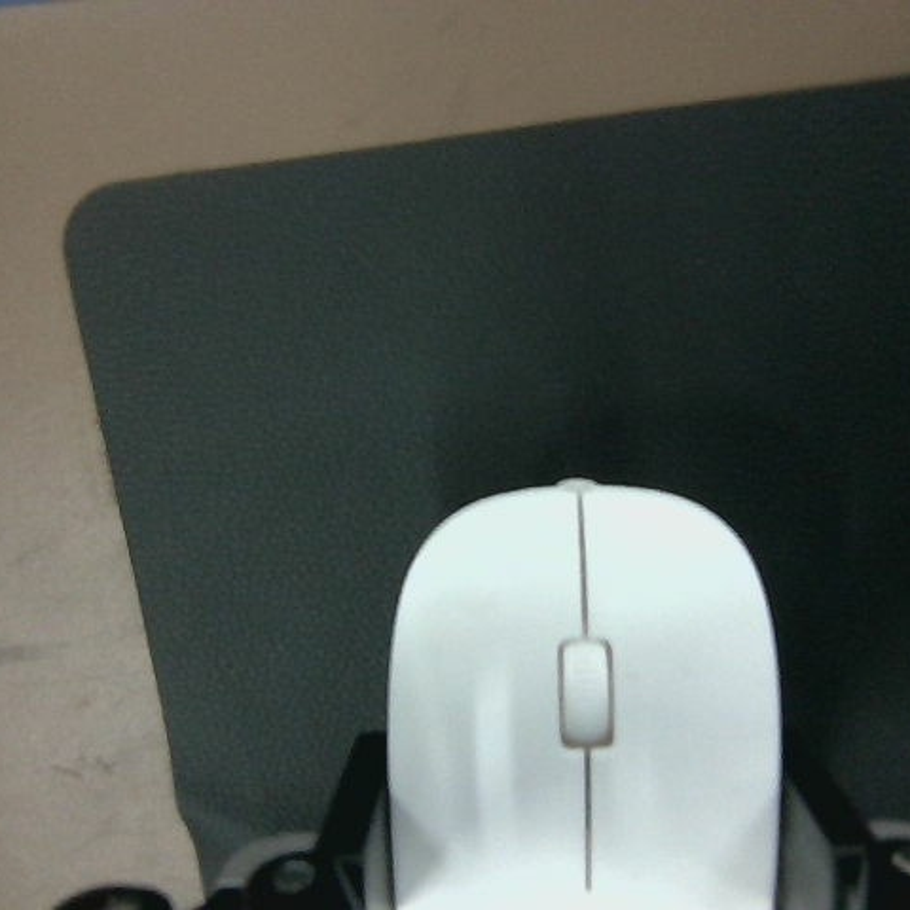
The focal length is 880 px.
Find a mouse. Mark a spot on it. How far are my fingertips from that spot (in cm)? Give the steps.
Where the fingertips would meet: at (576, 778), depth ≈ 16.0 cm
Mouse: at (584, 681), depth ≈ 12.7 cm
Forward = object depth − fingertip depth = 12.7 − 16.0 = -3.3 cm
Right of the fingertips ≈ -0.1 cm
Down from the fingertips ≈ -2.6 cm
Distance = √(forward² + right² + down²) = √((-3.3)² + (-0.1)² + (-2.6)²) = 4.2 cm
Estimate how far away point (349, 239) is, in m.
0.15
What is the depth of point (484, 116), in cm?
15.1
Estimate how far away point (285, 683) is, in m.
0.17
